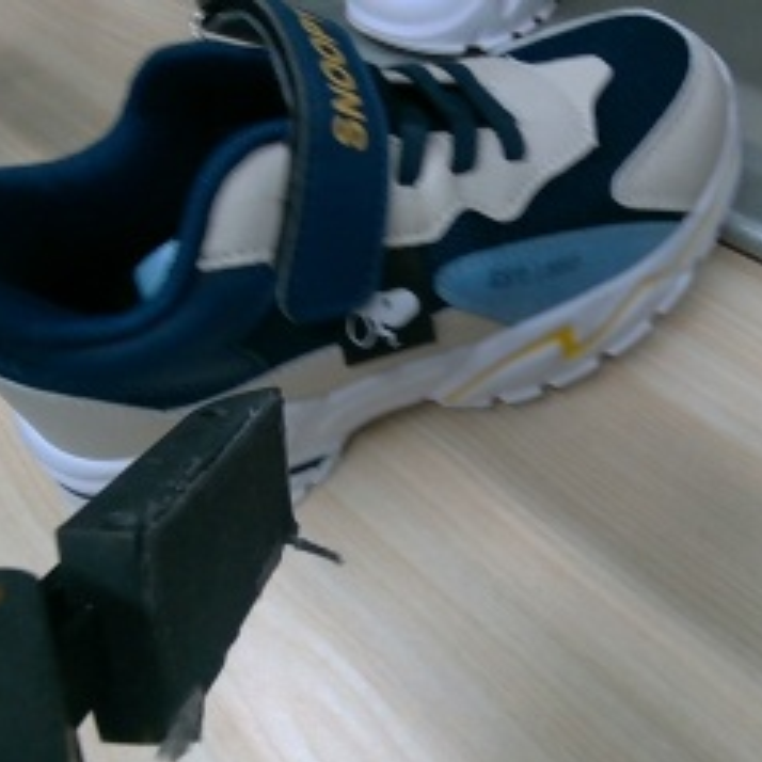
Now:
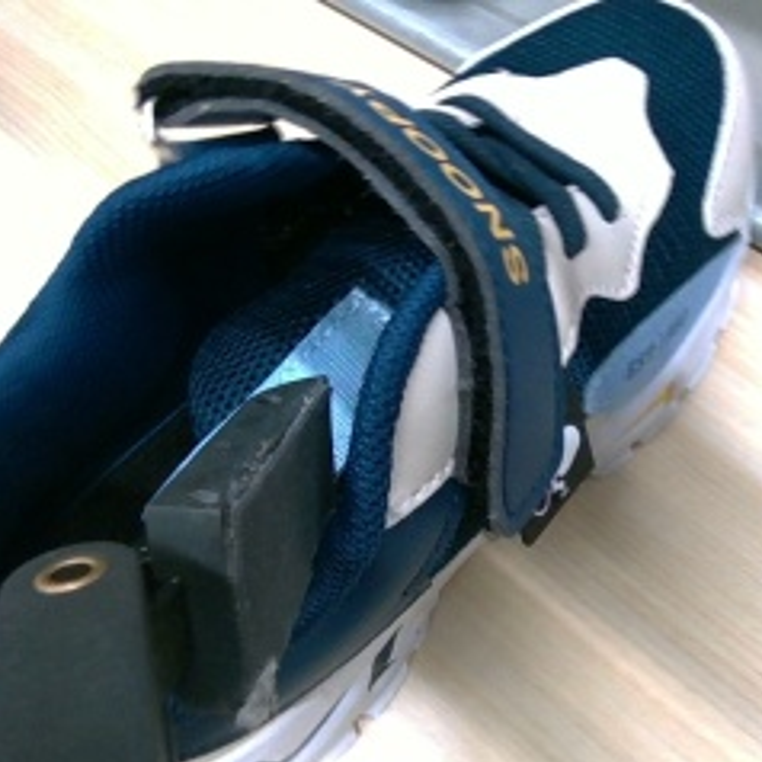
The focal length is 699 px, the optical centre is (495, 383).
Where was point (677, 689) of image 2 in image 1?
[636, 605]
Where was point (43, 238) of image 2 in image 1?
hidden
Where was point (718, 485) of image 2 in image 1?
[676, 432]
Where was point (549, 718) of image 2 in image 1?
[520, 631]
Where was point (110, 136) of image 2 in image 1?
hidden
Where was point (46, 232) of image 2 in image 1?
hidden
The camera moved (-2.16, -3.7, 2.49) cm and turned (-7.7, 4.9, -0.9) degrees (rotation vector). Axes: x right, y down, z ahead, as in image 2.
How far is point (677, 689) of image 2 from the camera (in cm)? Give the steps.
In image 1: (636, 605)
Lens distortion: small
Without the rotation = (636, 605) rotated by (7.7, -4.9, 0.9) degrees = (568, 505)
Shift in y = 505 - 689 = -184 px
Pixels from centre = 505 - 383 = 122 px
Depth = (focal length * move down - pixels from centre * move ahead) / shift = (699 * (-3.7) - 122 * 2.49) / (-184) = (-2586.3 - 303.78) / (-184) = -2890.08 / (-184) = 15.7 cm
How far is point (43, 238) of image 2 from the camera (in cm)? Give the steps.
In image 1: hidden, so can't triangulate
Estimated depth ~ 21.2 cm
